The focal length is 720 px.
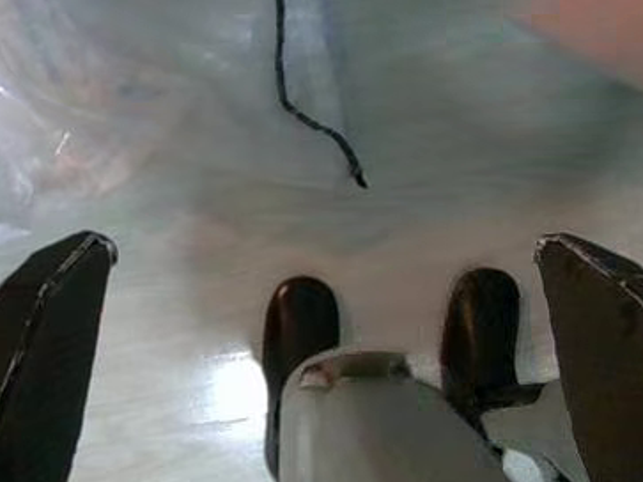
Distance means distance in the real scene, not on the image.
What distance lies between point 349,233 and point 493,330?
147mm

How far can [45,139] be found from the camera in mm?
533

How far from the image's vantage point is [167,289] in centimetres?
62.1

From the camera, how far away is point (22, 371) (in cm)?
7.6

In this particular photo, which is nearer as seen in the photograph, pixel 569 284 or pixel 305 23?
pixel 569 284

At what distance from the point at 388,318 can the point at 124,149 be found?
27.5 cm

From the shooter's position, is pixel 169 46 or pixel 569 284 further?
pixel 169 46

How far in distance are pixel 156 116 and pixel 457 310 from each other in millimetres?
308

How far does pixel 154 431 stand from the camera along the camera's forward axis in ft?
2.093

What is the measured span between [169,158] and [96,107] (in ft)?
0.255

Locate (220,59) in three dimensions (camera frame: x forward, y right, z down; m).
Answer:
(0.571, -0.082, -0.146)

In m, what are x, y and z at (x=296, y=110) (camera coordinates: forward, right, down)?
(0.598, -0.021, -0.109)

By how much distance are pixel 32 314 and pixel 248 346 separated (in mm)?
572

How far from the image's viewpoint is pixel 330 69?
0.600 meters

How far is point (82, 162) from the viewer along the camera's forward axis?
1.817 feet

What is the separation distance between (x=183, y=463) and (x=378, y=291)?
8.97 inches

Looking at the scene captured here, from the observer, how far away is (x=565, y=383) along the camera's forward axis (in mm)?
107

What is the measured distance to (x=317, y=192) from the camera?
2.076 ft

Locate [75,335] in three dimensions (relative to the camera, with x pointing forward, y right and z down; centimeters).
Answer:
(9.1, -3.1, 1.2)

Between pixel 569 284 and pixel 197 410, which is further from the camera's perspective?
pixel 197 410

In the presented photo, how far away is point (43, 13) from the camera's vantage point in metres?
0.506
